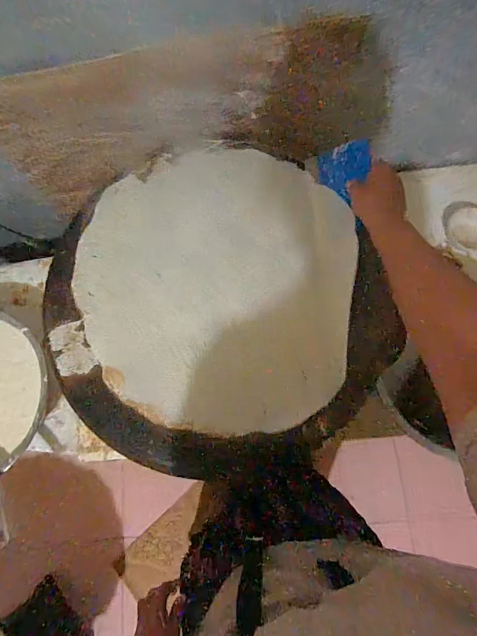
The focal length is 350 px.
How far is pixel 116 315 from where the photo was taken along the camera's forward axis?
0.543 metres

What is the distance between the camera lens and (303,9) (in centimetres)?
53.4

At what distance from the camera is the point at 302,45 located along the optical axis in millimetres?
565

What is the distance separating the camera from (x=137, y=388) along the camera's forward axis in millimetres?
520

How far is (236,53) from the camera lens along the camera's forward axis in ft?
1.848

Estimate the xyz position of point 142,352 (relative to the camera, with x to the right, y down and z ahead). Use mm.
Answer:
(-150, 55, 533)

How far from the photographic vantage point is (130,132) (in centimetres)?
59.7

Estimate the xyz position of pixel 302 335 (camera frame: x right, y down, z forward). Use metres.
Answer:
(0.090, 0.028, 0.527)

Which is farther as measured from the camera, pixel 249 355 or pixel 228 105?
pixel 228 105

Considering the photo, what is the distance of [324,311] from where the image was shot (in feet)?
1.699

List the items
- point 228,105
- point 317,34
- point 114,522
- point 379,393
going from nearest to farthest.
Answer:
point 379,393, point 317,34, point 228,105, point 114,522

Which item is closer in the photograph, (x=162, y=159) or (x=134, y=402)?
(x=134, y=402)

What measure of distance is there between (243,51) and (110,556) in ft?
4.867

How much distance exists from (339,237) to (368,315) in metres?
0.125

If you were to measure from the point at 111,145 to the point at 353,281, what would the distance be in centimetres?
46.0

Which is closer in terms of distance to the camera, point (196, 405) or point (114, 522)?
point (196, 405)

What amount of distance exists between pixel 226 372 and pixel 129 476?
0.979m

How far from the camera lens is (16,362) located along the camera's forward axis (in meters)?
0.775

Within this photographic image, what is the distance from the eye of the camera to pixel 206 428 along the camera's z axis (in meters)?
0.514

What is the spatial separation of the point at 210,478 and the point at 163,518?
0.953m

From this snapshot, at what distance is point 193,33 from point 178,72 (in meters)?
0.057

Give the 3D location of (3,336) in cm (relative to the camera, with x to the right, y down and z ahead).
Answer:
(-53.5, 4.4, 77.0)

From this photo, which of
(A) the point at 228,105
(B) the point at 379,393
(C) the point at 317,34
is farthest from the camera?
(A) the point at 228,105
